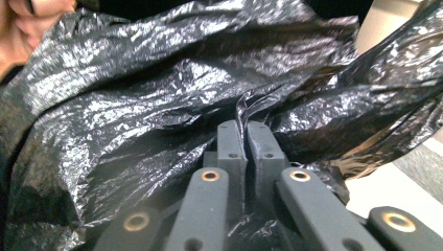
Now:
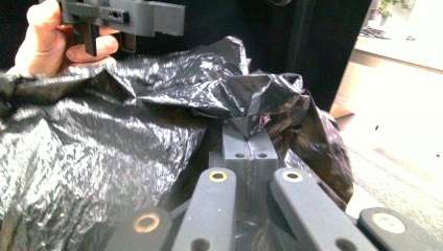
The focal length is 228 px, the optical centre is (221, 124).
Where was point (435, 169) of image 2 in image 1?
out of view
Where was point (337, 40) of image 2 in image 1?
out of view
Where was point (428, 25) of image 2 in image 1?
out of view
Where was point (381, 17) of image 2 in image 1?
out of view
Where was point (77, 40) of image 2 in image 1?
out of view
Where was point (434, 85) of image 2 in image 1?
out of view
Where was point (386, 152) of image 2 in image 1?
hidden
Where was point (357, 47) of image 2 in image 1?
out of view
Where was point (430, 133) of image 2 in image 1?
out of view
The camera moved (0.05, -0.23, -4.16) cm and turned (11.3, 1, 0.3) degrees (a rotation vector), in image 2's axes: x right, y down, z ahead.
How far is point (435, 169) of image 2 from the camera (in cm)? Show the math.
In image 1: out of view, so can't triangulate
Estimated depth ≈ 151.6 cm
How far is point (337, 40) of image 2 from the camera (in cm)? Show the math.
In image 1: out of view, so can't triangulate
Estimated depth ≈ 126.4 cm
